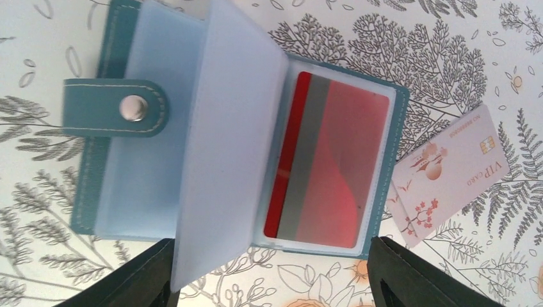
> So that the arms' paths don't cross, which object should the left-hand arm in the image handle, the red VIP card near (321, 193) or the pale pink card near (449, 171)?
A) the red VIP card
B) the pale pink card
A
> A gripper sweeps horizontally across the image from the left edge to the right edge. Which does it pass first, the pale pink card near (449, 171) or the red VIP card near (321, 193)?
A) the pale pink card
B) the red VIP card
B
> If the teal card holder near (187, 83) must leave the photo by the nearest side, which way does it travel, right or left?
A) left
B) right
A
